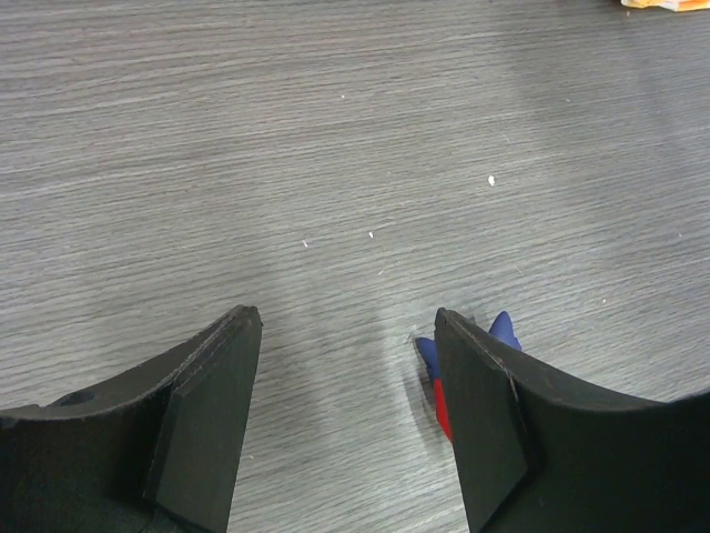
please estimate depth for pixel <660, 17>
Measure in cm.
About 30.3 centimeters
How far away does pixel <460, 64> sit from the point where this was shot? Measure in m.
About 0.258 meters
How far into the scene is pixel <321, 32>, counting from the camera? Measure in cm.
About 24.0 centimeters
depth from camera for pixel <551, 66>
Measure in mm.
About 274 millimeters
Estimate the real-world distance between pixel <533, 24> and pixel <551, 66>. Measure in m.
About 0.030 meters
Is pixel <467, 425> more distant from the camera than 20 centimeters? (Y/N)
N
